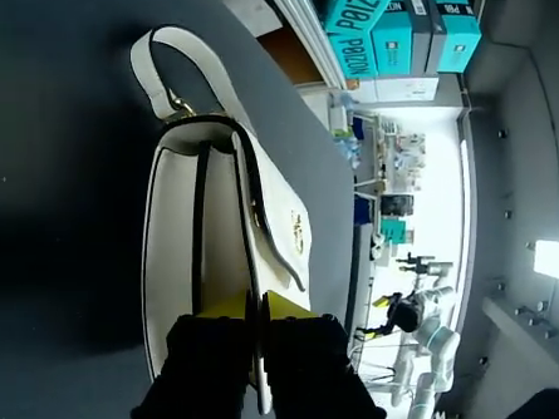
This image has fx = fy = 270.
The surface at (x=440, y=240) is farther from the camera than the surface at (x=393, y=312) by 4.05 m.
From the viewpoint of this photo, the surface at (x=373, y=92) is 4.22 m away.
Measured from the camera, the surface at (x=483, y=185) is 4.12 m away.
